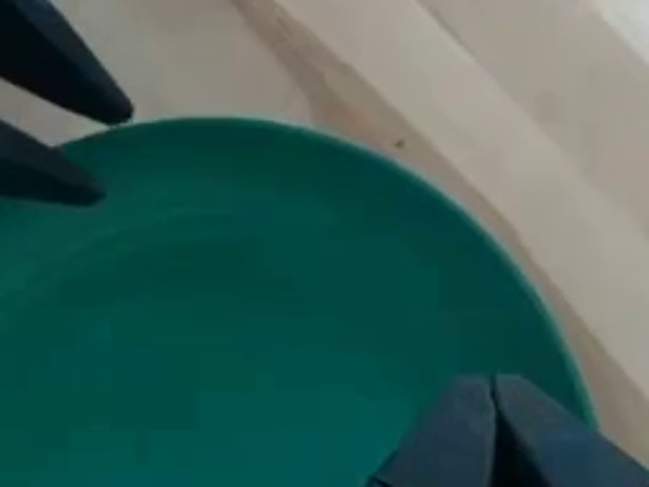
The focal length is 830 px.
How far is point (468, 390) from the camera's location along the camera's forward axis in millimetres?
98

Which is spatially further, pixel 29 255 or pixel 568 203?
pixel 29 255

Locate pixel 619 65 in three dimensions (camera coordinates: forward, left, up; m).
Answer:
(0.272, -0.099, 0.060)

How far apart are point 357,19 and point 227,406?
5.89 inches

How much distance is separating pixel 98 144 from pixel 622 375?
17.2 cm

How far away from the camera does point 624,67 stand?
0.271 meters

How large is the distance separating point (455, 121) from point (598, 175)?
0.053 m

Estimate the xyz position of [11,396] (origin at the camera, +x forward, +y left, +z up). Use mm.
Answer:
(275, 97, -48)

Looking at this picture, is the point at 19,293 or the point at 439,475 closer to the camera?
the point at 439,475

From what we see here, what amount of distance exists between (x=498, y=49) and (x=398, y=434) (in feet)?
0.456

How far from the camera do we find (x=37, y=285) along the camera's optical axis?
0.923 feet

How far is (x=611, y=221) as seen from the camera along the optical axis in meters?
0.248

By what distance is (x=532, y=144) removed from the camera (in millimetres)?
268

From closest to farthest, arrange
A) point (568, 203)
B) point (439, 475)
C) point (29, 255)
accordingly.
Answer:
point (439, 475)
point (568, 203)
point (29, 255)

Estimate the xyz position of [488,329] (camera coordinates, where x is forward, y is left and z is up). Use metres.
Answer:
(0.222, -0.045, -0.023)

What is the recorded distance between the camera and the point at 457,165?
0.273 metres

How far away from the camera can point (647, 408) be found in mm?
221

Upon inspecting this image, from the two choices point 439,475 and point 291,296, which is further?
point 291,296

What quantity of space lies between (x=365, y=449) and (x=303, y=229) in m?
0.069

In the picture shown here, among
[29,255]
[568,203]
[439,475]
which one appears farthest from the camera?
[29,255]

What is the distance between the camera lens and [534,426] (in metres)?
0.085

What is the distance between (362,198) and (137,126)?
2.93 inches

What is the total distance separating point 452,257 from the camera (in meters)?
0.230
